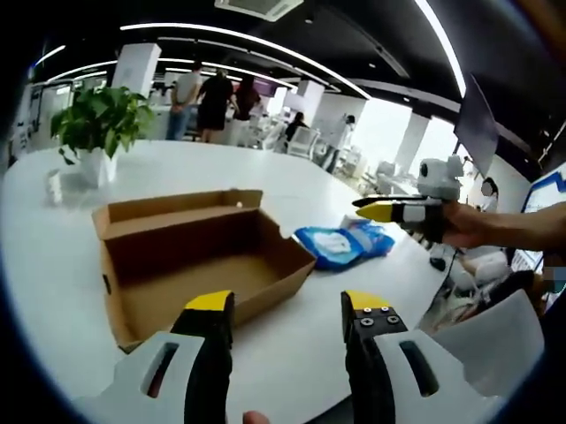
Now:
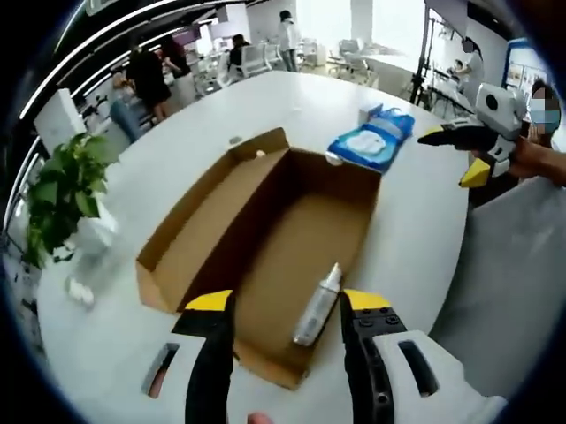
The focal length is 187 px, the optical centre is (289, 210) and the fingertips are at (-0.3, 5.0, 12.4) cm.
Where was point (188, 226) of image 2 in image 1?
[155, 217]
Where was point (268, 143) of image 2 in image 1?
[248, 199]
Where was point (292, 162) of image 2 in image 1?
[254, 220]
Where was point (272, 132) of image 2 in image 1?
[254, 192]
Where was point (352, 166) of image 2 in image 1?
[294, 243]
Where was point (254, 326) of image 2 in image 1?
[139, 303]
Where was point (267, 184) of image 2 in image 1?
[224, 221]
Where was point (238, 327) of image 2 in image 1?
[130, 296]
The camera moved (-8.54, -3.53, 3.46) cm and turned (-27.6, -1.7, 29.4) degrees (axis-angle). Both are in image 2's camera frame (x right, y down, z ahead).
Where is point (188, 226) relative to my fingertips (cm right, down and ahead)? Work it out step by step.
Match in image 1: (155, 217)
Lens distortion: too large to triangulate
Depth ≈ 28.8 cm
Right of the camera ≈ -17.3 cm
Down from the camera ≈ 2.8 cm
Offset = (right, down, depth) - fingertips = (-17.3, 2.8, 28.8) - (-0.3, 5.0, 12.4) = (-17.0, -2.2, 16.4) cm
Between the fingers? no
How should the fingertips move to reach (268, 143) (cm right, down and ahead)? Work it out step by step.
Match in image 1: (248, 199)
Lens distortion: small
Without the rotation = (248, 199) rotated by (27.6, 1.7, -29.4) degrees = (224, 128)
Shift in x = 224 - 268 = -44 px
Pixels from centre = 224 - 289 = -65 px
Depth = (focal length · move right - pixels from centre · move ahead) / shift = (187 · (-8.54) - (-65) · 3.46) / (-44) = (-1596.98 - (-224.9)) / (-44) = -1372.08 / (-44) = 31.2 cm
Right of the camera ≈ -3.7 cm
Down from the camera ≈ -11.7 cm
Offset = (right, down, depth) - fingertips = (-3.7, -11.7, 31.2) - (-0.3, 5.0, 12.4) = (-3.4, -16.7, 18.8) cm
Between the fingers? no
